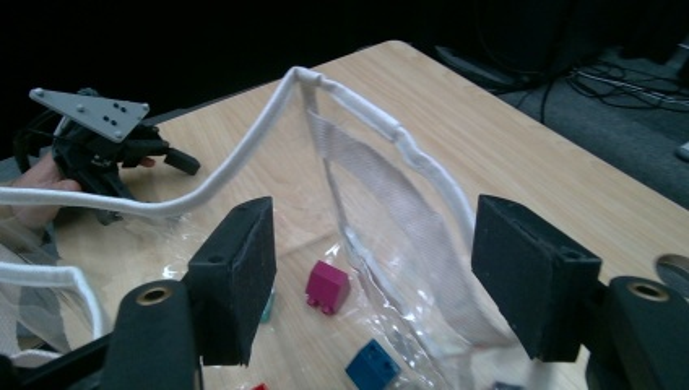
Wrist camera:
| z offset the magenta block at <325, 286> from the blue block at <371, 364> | 0.047m |
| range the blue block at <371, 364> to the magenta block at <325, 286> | 0.076m |
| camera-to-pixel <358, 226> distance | 0.386m |
